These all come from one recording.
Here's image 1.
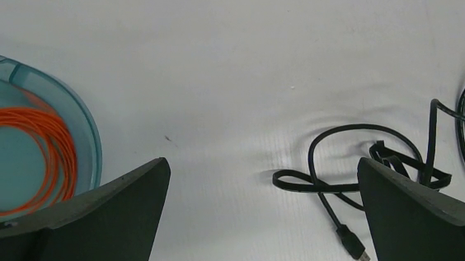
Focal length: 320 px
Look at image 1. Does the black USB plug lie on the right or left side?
right
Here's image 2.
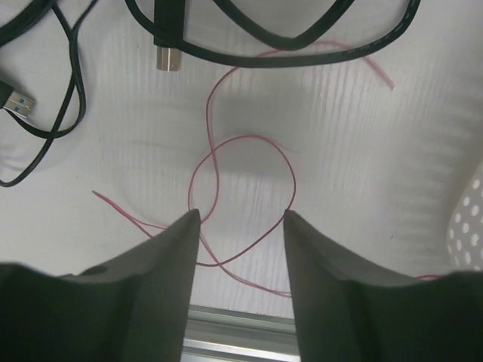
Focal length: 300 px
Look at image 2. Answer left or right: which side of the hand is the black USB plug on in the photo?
left
